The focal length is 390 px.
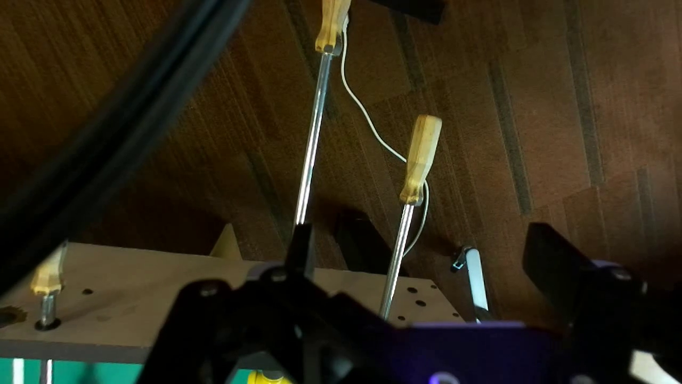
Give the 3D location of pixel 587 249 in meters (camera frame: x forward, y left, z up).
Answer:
(1.672, -1.042, -0.242)

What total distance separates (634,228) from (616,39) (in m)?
0.80

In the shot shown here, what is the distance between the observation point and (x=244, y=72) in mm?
1246

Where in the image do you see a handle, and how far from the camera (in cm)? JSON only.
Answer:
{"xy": [420, 157], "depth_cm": 51.7}

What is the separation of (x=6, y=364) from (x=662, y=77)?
2.09 m

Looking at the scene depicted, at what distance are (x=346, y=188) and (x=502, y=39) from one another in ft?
2.49

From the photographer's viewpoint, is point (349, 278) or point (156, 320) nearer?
point (156, 320)

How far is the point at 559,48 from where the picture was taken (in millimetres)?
1420

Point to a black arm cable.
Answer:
(132, 106)

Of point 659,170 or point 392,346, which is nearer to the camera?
point 392,346

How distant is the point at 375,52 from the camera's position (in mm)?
1309

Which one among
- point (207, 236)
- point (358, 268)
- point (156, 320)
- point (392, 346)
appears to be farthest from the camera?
point (207, 236)

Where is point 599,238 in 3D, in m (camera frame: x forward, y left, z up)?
(1.667, -1.089, -0.194)

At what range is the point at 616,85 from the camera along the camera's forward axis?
149.7 cm

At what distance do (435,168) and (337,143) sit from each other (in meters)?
0.38

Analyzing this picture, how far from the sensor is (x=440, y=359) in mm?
76

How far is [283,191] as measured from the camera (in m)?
1.36

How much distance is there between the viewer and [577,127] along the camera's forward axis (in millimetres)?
1514

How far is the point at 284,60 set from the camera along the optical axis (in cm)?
125.9
